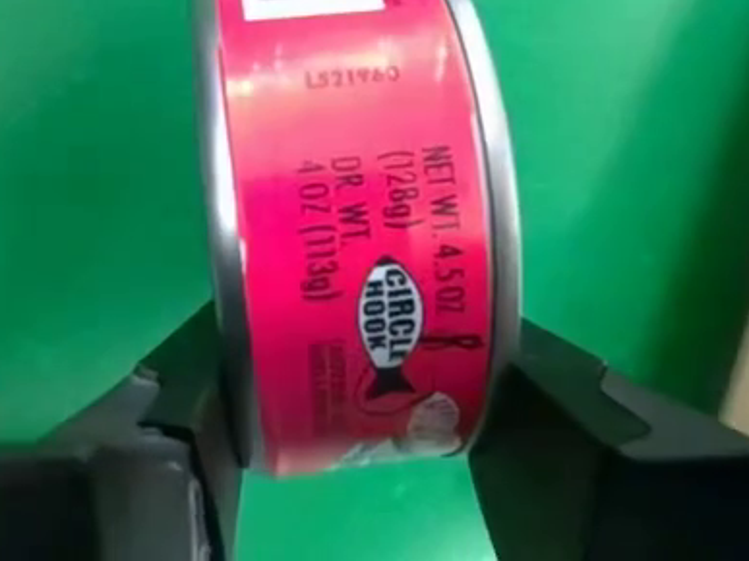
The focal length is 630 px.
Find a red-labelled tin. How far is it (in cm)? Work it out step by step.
Position in the image: (359, 155)
Opposite edges: (210, 218), (513, 191)
Span in pixels = √((513 - 210)² + (218 - 191)²) = 304 px
True span ≈ 3.5 cm
Depth = focal length × true span / span in pixels = 630 × 3.5 / 304 = 7.3 cm
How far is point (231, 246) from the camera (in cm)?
7.1
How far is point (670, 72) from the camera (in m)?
0.272
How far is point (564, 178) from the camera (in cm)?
23.6
